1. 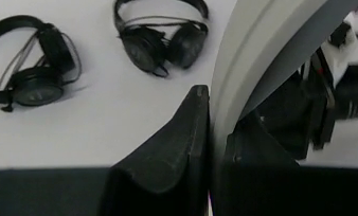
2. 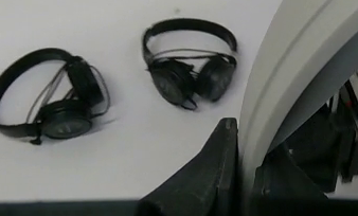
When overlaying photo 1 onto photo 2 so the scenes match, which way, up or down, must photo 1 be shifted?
down
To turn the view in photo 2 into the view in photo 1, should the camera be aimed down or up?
down
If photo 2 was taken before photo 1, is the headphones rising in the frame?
yes
